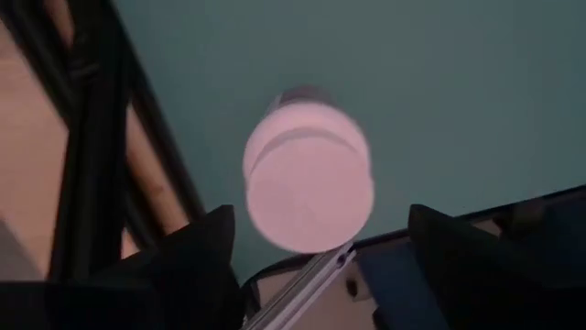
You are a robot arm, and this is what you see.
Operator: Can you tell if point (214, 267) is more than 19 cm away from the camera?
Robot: no
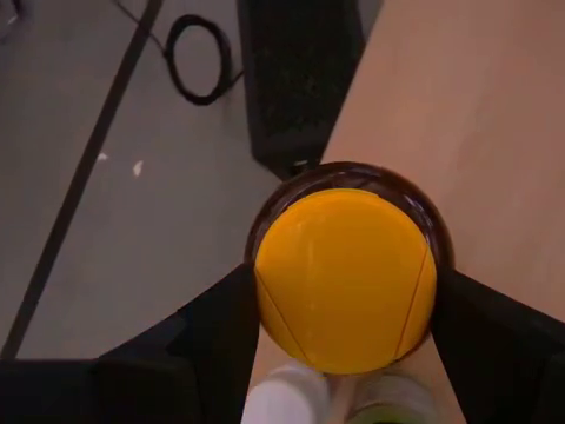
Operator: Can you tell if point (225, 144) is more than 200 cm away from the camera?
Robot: no
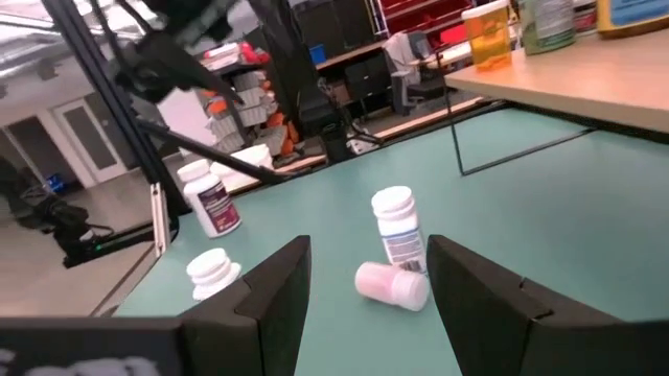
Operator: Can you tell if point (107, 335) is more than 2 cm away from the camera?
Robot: yes
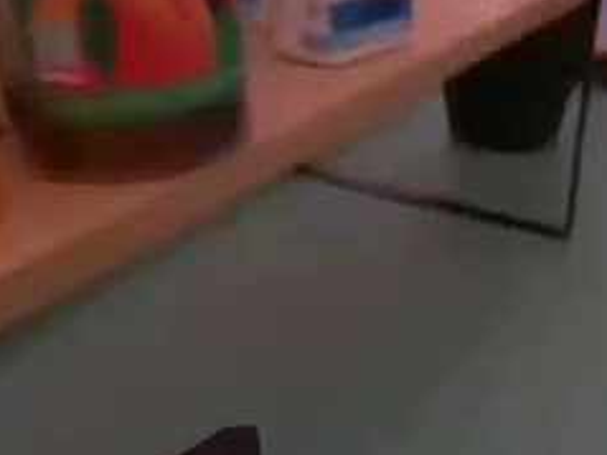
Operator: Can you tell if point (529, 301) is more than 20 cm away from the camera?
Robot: yes
